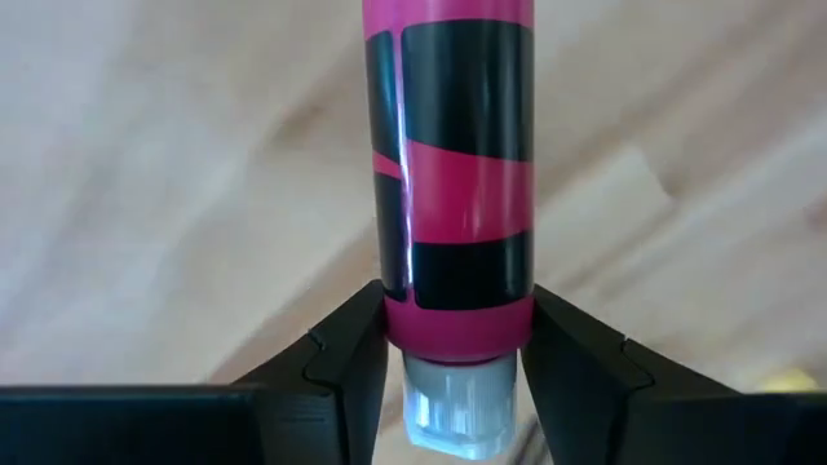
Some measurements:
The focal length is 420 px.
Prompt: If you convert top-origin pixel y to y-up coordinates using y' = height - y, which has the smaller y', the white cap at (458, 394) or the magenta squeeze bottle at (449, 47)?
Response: The white cap.

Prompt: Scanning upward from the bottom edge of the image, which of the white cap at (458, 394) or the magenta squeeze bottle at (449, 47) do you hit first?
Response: The white cap.

